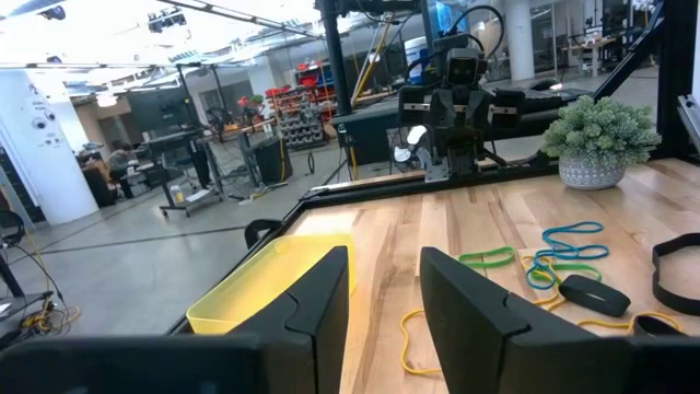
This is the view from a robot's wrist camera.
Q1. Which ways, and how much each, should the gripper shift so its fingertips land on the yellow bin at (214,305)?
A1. Left by 145 mm, then down by 158 mm, then forward by 191 mm.

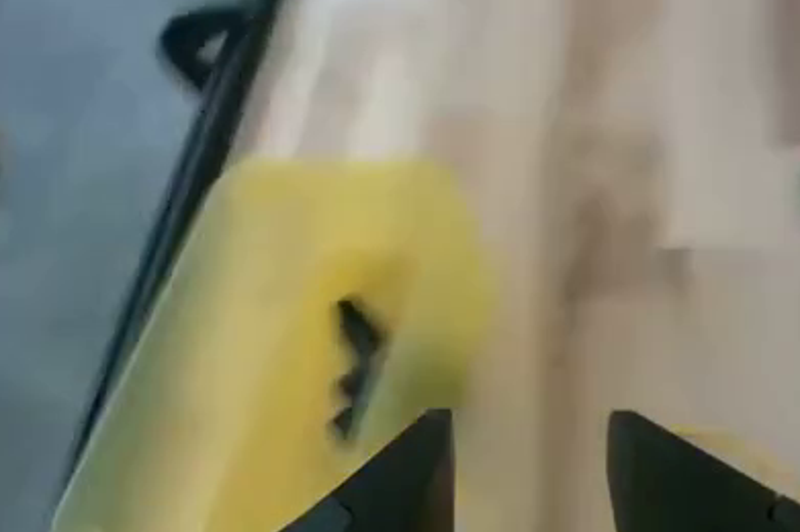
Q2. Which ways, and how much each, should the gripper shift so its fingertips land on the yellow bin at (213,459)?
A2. Left by 134 mm, then down by 113 mm, then forward by 178 mm.

